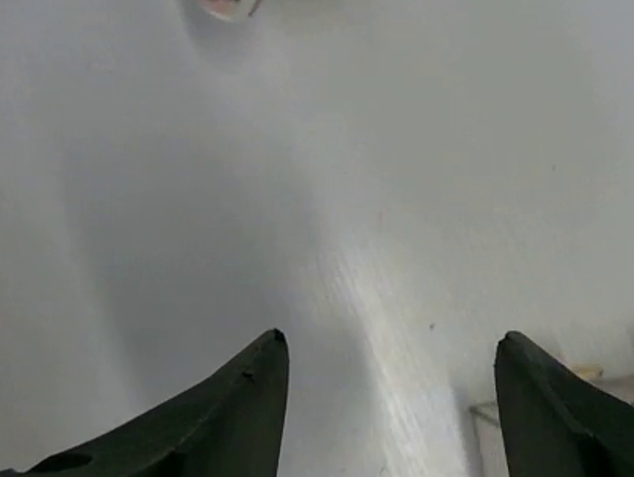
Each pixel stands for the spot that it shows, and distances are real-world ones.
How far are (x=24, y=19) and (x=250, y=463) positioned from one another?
0.977ft

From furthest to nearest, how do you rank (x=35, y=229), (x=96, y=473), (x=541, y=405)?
1. (x=35, y=229)
2. (x=541, y=405)
3. (x=96, y=473)

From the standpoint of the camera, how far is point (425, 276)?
0.323 meters

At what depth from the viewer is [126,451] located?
8.4cm

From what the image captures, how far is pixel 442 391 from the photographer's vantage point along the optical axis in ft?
1.038

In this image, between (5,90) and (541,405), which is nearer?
(541,405)

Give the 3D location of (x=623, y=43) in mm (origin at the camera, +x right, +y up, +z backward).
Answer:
(178, 114, -343)

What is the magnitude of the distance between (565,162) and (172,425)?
297 millimetres

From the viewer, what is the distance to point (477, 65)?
338 millimetres

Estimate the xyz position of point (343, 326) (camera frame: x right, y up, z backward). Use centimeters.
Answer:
(1.4, -4.5, -31.9)

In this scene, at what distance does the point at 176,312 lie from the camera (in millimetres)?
317

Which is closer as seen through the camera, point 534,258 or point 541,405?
point 541,405

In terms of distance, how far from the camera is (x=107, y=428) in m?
0.309

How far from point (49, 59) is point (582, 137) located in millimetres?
283

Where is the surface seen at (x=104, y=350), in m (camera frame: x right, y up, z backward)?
(-0.102, -0.054, -0.314)

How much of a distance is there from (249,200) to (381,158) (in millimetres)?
72

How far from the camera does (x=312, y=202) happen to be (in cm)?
32.6

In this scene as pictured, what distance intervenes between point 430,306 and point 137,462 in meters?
0.257

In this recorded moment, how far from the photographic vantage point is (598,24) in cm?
34.4

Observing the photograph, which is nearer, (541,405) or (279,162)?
(541,405)

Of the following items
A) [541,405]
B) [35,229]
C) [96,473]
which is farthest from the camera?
[35,229]

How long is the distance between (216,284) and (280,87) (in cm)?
10.8

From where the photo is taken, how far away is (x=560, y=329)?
32.2 cm
